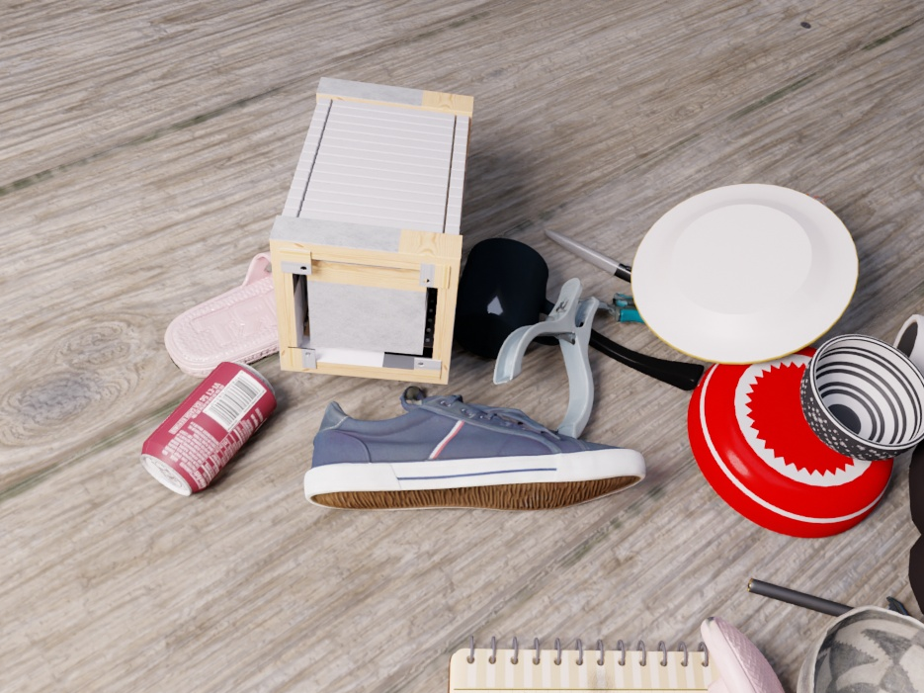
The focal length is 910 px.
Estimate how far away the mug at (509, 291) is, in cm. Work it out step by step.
Opposite edges: (493, 237), (493, 359)
Physical size across the view ≈ 12.2 cm
Apparent size = 359 - 237 = 122 px
Distance from the camera = focal length * physical size / apparent size = 910 * 12.2 / 122 = 91.0 cm
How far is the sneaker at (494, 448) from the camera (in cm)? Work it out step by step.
Opposite edges: (311, 456), (644, 460)
Physical size across the view ≈ 29.6 cm
Apparent size = sqrt((644 - 311)^2 + (460 - 456)^2) = 333 px
Distance from the camera = focal length * physical size / apparent size = 910 * 29.6 / 333 = 80.9 cm
